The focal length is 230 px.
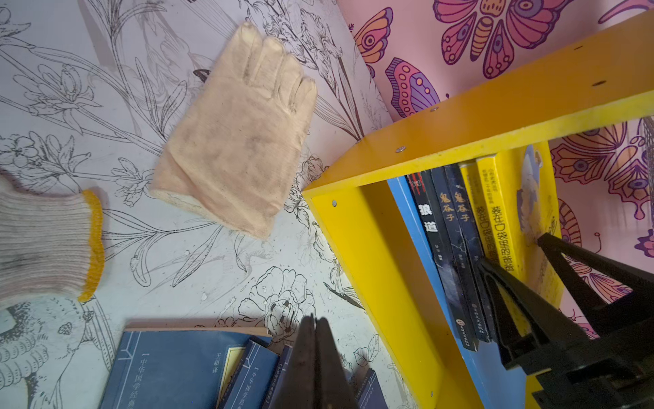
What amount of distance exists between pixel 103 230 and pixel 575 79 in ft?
1.218

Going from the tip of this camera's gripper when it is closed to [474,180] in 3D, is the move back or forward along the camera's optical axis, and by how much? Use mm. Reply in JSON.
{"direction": "forward", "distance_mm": 86}

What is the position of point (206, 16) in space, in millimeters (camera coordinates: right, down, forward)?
(-124, -199, 267)

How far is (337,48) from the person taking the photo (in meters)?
0.421

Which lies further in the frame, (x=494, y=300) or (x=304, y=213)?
(x=304, y=213)

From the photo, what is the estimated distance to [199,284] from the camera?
22.7cm

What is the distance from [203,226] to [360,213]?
23.4cm

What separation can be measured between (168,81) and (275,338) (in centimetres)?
28.6

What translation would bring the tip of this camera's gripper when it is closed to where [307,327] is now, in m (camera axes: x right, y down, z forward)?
(-0.002, -0.007, -0.010)

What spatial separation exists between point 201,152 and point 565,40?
54.0cm

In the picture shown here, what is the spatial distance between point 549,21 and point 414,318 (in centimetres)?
49.3

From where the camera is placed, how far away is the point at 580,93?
0.139 metres

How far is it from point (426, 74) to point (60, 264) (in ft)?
1.908

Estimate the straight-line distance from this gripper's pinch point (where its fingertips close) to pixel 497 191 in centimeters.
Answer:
16.6

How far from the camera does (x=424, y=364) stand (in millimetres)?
427

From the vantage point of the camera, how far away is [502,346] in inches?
7.38

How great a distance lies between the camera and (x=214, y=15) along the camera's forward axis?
0.273 meters

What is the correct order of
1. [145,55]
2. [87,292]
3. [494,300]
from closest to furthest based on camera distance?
1. [87,292]
2. [494,300]
3. [145,55]

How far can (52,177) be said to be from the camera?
17.2cm

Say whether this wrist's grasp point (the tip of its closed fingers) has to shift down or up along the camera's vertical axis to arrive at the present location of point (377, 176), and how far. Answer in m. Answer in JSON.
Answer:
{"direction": "up", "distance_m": 0.072}

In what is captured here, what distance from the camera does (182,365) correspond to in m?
0.200

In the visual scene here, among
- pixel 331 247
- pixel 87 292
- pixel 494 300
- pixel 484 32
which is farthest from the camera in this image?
pixel 484 32

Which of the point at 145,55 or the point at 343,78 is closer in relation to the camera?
the point at 145,55

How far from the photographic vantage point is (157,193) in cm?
20.5

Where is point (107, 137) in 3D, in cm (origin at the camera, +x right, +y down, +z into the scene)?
(-17.6, -5.0, 19.6)

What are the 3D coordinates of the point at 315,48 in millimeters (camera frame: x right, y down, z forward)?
(2, -236, 383)

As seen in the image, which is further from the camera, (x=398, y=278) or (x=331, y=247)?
(x=398, y=278)
